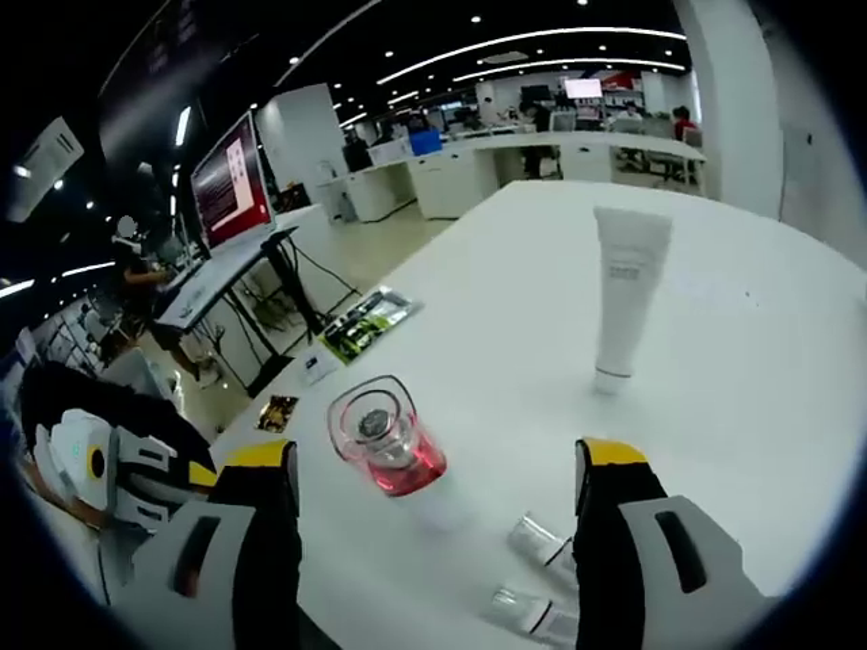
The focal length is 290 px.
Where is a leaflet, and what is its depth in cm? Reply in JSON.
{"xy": [361, 325], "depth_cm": 45.6}
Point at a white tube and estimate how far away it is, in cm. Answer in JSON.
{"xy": [626, 290], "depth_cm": 17.8}
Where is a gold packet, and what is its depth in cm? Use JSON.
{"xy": [278, 409], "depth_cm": 35.4}
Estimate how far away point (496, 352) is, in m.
0.338
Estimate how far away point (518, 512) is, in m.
0.188
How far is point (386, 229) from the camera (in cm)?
316.7
